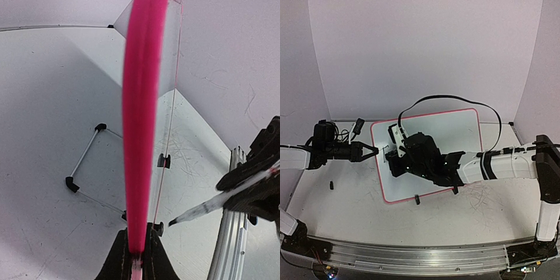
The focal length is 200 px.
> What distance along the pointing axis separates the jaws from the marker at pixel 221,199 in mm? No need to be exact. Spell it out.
thirty millimetres
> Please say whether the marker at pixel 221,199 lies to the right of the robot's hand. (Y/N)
Y
